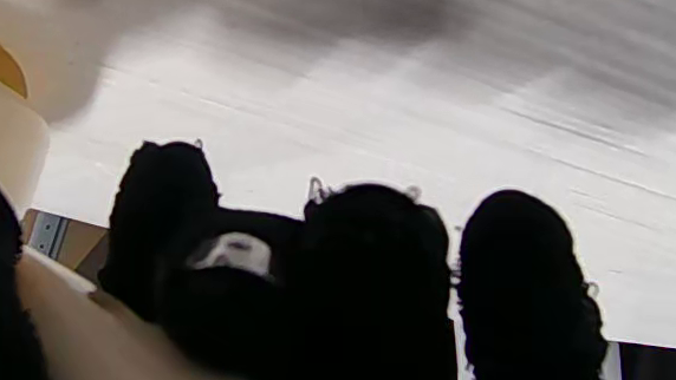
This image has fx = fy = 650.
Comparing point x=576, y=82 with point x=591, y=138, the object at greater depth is point x=591, y=138.
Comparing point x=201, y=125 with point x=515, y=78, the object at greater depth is point x=201, y=125.
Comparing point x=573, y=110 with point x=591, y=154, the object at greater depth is point x=591, y=154.
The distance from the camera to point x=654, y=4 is 93 millimetres.
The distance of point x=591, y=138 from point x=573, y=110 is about 15 millimetres.
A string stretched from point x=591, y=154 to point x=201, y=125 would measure 114 millimetres.
